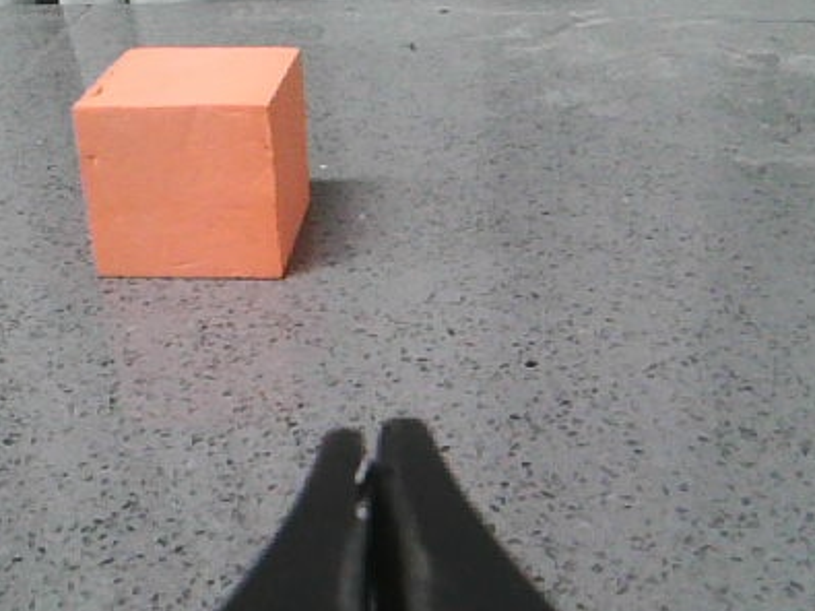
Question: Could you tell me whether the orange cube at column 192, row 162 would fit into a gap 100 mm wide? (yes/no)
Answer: Yes

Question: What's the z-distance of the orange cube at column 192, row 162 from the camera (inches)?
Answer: 12.2 in

